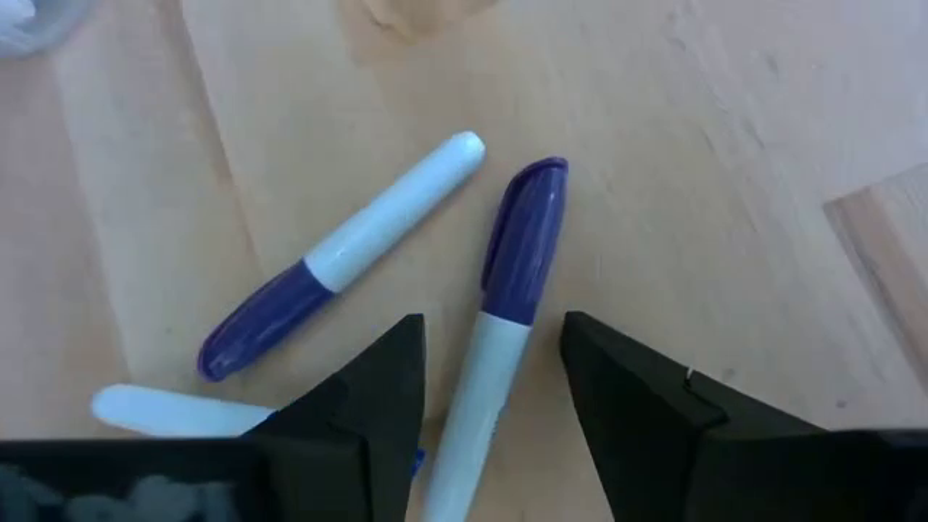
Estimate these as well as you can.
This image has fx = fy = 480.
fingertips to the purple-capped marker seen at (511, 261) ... 2.1 cm
